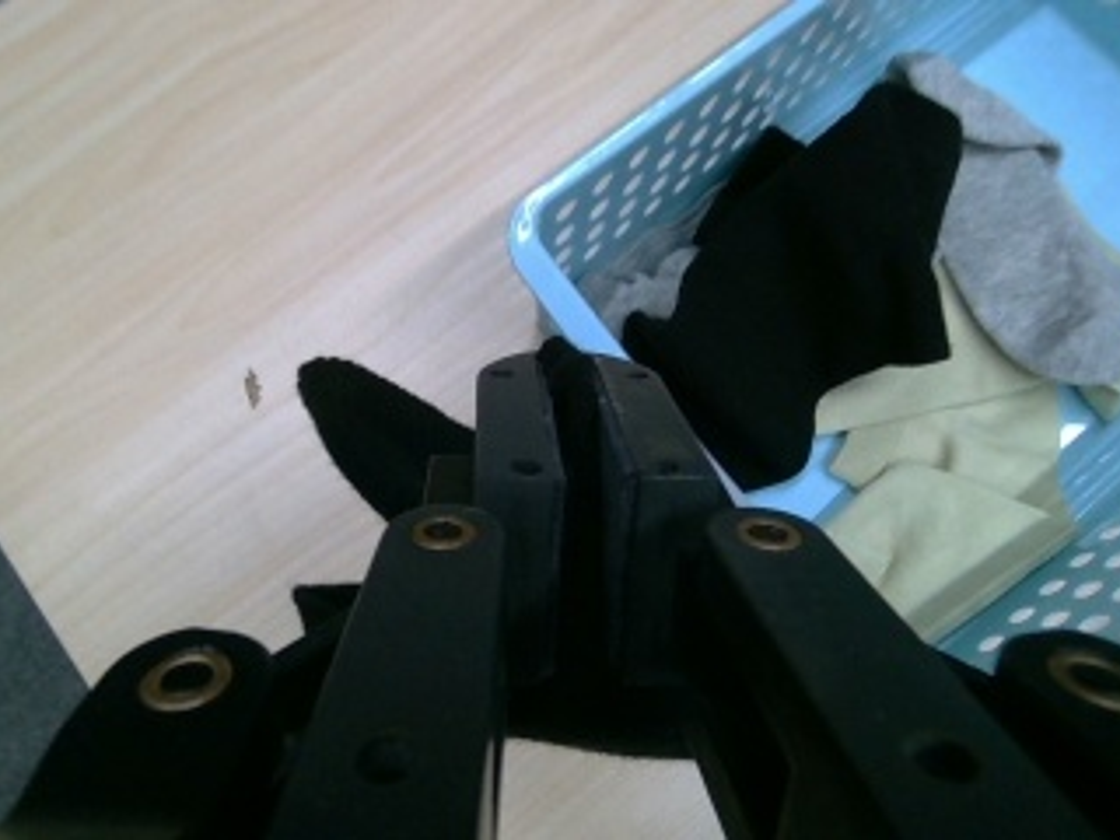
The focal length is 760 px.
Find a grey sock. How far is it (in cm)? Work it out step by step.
Position in the image: (1055, 302)
Endpoints: (911, 53), (1104, 382)
Span in the image = sqrt((1104 - 911)^2 + (382 - 53)^2) = 381 px
Physical span: about 14.8 cm
Depth = focal length * physical span / span in the image = 760 * 14.8 / 381 = 29.5 cm
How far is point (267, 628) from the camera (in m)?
0.280
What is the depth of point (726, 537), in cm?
7.6
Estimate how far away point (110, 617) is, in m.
0.282
